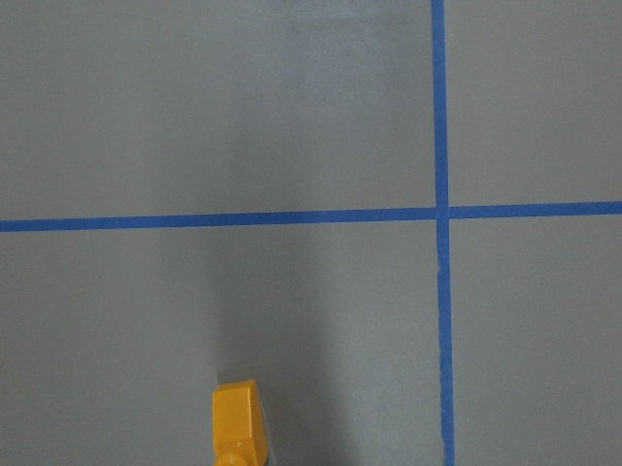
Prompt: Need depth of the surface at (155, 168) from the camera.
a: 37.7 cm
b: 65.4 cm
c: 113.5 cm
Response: a

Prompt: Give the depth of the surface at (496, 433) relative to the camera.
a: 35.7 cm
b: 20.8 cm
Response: a

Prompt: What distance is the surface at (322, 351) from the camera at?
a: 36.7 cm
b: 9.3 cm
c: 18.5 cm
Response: a

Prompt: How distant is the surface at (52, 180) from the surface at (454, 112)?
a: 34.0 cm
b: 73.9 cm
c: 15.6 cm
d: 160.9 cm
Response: a

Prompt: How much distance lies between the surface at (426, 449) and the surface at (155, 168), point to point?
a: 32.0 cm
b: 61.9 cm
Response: a

